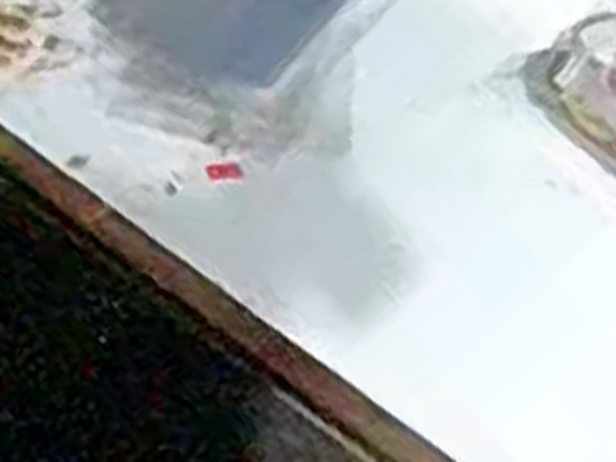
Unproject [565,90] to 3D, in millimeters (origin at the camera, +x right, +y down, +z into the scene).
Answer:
(150, -82, 840)

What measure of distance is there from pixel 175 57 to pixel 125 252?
14.2cm

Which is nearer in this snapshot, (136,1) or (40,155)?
(40,155)

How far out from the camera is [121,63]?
0.865 meters

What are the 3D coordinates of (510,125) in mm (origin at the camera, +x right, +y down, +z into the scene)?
(121, -63, 858)

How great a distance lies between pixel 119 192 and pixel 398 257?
165 millimetres

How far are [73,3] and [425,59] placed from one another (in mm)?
228

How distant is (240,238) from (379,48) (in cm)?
16.9

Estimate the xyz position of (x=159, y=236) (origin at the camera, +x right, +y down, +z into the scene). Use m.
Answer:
(-0.086, 0.003, 0.810)

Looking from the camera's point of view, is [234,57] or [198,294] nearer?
[198,294]

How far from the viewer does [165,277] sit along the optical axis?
794mm

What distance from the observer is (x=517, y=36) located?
900 millimetres

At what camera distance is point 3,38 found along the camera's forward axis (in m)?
0.872

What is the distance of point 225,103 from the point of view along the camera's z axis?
34.05 inches

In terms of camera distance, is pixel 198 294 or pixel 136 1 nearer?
pixel 198 294

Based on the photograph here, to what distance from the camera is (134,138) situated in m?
0.835

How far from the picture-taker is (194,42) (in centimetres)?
88.2

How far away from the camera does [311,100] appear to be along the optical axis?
875mm

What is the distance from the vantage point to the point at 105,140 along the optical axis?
83.1 centimetres

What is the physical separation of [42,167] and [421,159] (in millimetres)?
224

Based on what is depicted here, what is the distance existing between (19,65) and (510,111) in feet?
0.989
